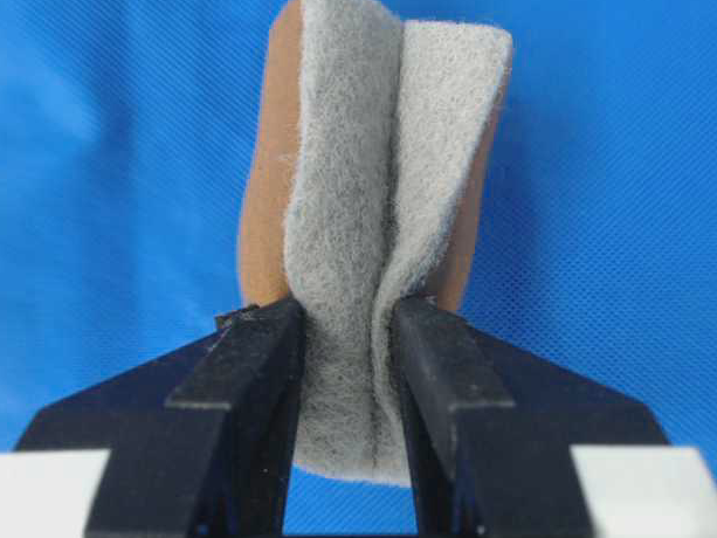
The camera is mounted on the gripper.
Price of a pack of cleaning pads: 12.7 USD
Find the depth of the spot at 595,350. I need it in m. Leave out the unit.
0.194
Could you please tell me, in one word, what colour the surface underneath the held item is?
Blue
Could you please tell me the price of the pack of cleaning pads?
The pack of cleaning pads costs 12.7 USD.
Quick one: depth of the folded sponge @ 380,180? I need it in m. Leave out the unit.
0.158
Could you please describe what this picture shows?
Two black gripper fingers are pinching a folded grey and orange-brown item that looks like a sponge, above a blue fabric-like surface.
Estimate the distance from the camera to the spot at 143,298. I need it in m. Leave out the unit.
0.206
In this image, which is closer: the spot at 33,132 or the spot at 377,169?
spot at 377,169
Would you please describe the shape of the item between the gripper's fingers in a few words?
Folded and pinched in the middle
